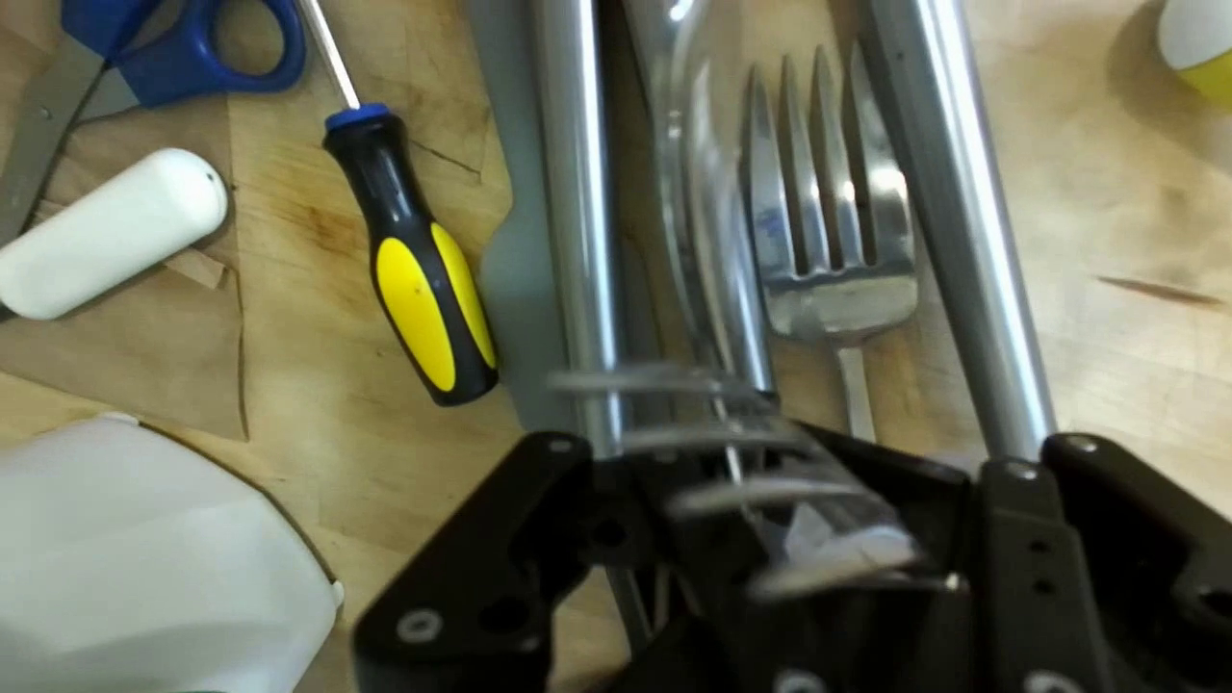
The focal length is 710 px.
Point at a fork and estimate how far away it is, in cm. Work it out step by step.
Location: (844, 295)
Edges: (757, 258), (912, 233)
Apparent span = √((912 − 757)² + (258 − 233)²) = 157 px
Actual span ≈ 4.1 cm
Distance = focal length × actual span / apparent span = 710 × 4.1 / 157 = 18.5 cm
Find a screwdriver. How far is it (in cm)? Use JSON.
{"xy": [421, 272], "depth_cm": 21.1}
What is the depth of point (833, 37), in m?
0.188
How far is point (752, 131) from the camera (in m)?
0.190
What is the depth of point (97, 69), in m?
0.229
